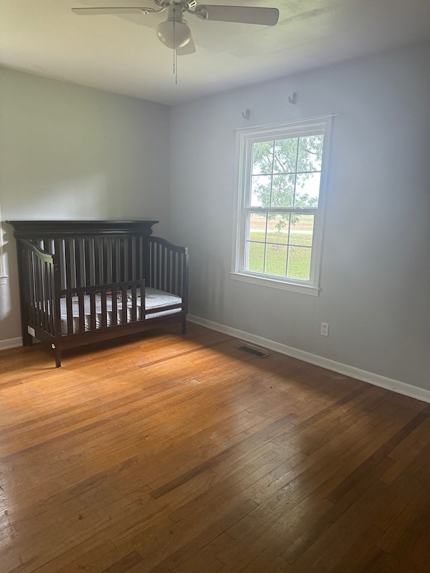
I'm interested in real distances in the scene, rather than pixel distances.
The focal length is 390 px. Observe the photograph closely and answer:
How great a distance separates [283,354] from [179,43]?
2.62 meters

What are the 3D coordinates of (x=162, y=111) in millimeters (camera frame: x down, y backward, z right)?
(-1981, -4430, -596)

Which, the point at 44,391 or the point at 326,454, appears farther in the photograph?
the point at 44,391

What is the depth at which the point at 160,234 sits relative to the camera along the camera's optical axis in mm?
4668

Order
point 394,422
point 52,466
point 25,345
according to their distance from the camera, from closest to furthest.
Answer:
1. point 52,466
2. point 394,422
3. point 25,345

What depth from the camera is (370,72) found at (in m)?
2.85

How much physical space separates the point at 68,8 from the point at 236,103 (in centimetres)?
190

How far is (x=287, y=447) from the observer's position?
2.20 meters

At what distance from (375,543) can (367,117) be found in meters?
2.68

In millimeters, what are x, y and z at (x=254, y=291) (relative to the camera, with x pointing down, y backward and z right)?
(47, -3889, 390)

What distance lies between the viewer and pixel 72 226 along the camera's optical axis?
12.2ft

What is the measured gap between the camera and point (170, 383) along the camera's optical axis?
295cm

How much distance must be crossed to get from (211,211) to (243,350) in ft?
5.02

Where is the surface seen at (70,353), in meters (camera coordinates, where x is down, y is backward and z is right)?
(0.60, -3.49, -1.28)

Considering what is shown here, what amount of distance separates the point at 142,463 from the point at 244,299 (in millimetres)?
2218

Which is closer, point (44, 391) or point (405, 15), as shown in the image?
point (405, 15)

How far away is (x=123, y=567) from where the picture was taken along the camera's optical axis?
4.74 feet

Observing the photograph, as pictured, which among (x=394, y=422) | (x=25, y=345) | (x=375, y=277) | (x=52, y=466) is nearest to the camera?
(x=52, y=466)

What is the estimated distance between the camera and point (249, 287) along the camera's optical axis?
3.93 meters

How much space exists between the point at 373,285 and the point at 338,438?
1.24m

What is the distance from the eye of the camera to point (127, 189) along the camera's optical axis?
4.30 m

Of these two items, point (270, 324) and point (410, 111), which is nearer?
point (410, 111)

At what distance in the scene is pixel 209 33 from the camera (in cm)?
250
